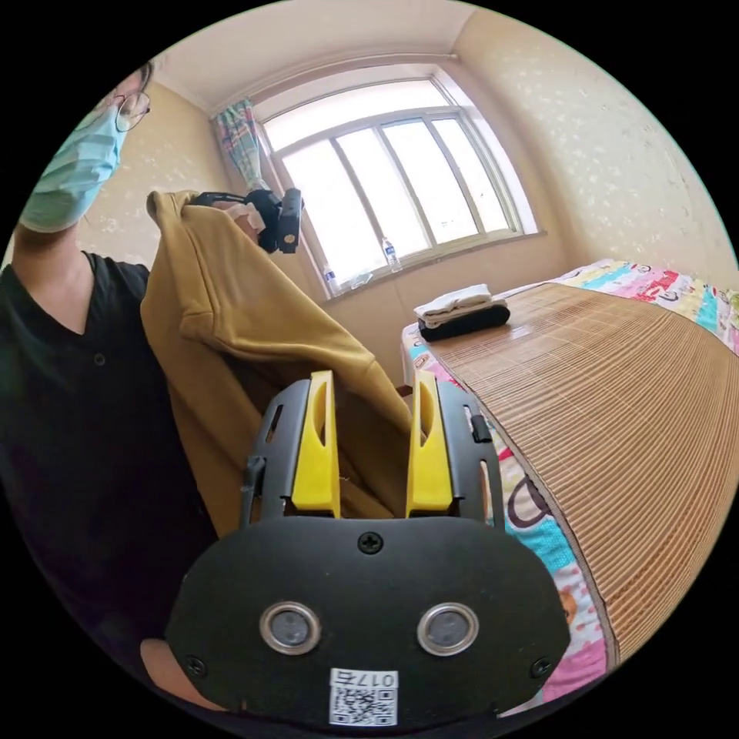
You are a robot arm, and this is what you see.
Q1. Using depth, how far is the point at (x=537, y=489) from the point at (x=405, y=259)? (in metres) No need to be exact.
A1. 1.85 metres.

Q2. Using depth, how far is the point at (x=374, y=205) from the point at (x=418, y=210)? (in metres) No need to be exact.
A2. 0.39 metres.

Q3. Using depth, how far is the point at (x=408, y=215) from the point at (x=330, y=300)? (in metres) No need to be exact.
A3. 1.04 metres.

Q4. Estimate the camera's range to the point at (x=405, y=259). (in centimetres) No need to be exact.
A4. 166 centimetres.

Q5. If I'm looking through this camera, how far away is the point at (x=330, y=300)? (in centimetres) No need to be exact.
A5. 177 centimetres.

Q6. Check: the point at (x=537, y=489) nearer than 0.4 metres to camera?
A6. Yes.

